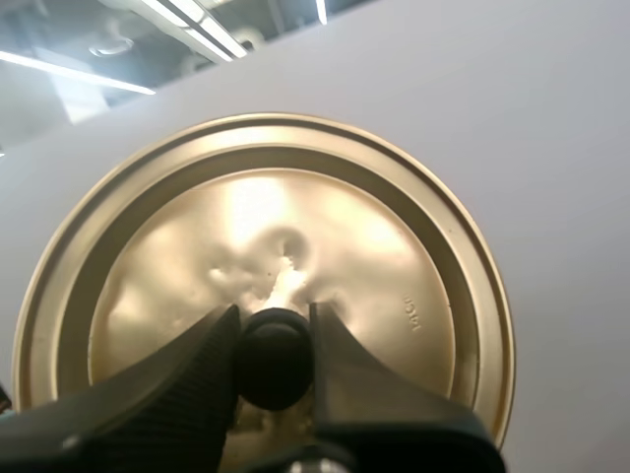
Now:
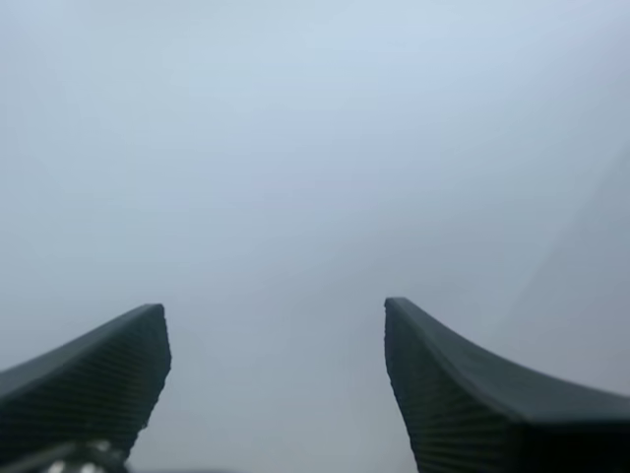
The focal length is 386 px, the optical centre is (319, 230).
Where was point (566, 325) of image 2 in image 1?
out of view
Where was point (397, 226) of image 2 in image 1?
[554, 289]
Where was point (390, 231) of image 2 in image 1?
[547, 294]
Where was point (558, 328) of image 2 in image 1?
out of view
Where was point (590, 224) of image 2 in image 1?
out of view
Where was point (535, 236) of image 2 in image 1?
out of view
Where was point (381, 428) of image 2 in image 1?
out of view
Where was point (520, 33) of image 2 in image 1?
out of view
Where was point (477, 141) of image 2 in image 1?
out of view
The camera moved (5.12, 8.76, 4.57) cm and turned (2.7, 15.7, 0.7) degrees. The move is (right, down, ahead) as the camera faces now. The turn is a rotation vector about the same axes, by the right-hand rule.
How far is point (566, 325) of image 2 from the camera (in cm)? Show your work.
Match in image 1: out of view, so can't triangulate
Depth ≈ 49.6 cm
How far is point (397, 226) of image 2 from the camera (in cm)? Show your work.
Match in image 1: (554, 289)
Lens distortion: small
With the camera's turn undone = (554, 289) rotated by (-2.7, -15.7, -0.7) degrees = (429, 298)
Disparity in y = 298 − 226 = 72 px
Pixels from centre = 298 − 230 = 68 px
Depth = (focal length × move down − pixels from centre × move ahead) ÷ disparity = (386 × 8.76 − 68 × 4.57) ÷ 72 = (3381.36 − 310.76) ÷ 72 = 3070.6 ÷ 72 = 42.6 cm
